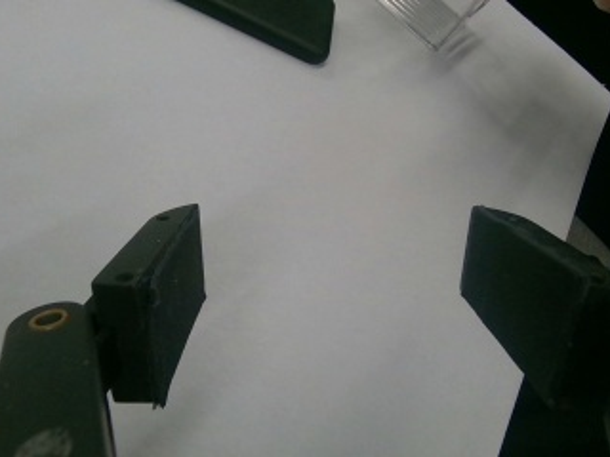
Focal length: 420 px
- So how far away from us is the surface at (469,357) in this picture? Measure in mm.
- Around 207 mm
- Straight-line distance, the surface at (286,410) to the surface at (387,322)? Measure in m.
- Around 0.066 m
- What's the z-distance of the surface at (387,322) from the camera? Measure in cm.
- Around 19.6 cm
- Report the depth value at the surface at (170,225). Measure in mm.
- Around 87 mm
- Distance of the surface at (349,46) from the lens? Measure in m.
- Around 0.298 m
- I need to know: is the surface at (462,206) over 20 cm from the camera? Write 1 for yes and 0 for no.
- 1
